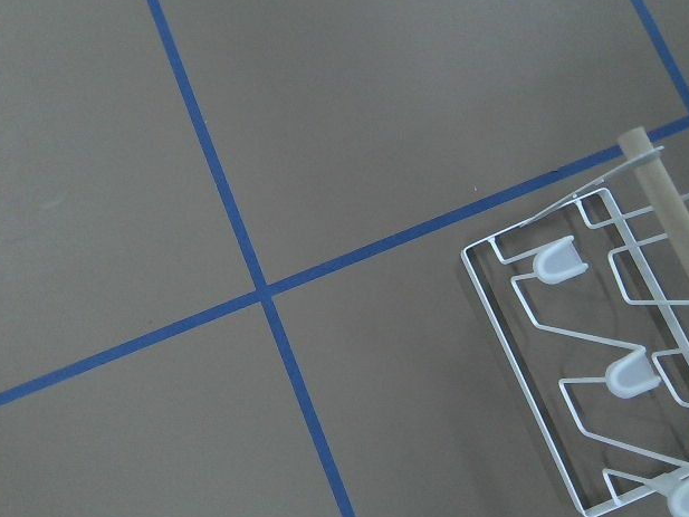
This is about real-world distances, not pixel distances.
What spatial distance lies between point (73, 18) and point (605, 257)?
518 millimetres

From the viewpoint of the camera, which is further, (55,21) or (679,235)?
(55,21)

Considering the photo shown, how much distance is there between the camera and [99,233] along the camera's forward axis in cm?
44.9

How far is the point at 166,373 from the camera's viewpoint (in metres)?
0.433

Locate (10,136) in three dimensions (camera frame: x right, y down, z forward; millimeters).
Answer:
(-300, -109, 462)

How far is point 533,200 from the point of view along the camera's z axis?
44.3cm

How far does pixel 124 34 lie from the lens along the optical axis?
18.55 inches

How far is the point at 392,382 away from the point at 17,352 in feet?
1.045

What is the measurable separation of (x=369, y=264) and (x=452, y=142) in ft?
0.423

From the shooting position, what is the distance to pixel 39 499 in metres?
0.424

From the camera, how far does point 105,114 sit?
0.462 meters

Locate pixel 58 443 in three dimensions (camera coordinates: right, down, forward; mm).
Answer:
(-238, 154, 429)

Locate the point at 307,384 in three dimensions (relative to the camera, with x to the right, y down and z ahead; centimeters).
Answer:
(-3.0, 10.4, 42.8)

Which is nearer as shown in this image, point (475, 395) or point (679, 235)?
point (679, 235)

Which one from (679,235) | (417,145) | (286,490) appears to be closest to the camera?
(679,235)

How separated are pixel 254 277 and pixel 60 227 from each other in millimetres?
176

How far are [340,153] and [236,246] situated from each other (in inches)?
4.75

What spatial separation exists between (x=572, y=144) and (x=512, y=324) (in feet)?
0.540

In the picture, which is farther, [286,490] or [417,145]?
[417,145]

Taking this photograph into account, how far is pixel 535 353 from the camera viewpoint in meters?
0.425

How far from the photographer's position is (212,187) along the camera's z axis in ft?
1.482

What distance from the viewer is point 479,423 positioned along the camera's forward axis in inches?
16.55

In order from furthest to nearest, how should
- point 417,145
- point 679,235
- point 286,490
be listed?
point 417,145
point 286,490
point 679,235
